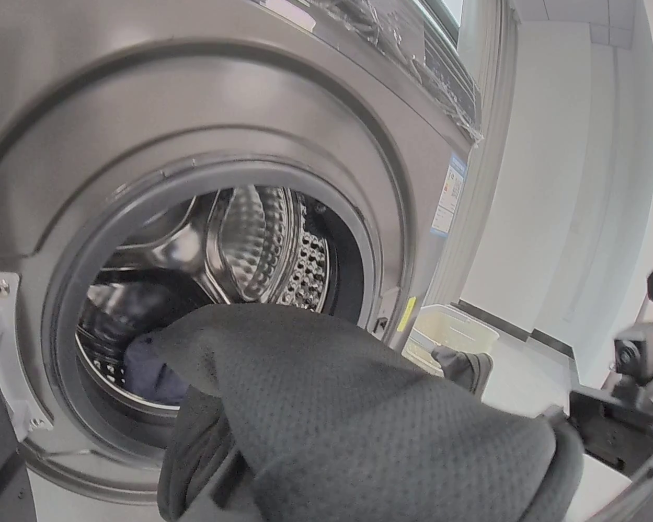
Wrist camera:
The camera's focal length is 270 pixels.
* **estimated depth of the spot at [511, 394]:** 1.138 metres
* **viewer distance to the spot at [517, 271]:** 2.103 metres
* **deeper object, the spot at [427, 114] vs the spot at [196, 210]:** the spot at [196, 210]
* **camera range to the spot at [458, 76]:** 0.287 metres
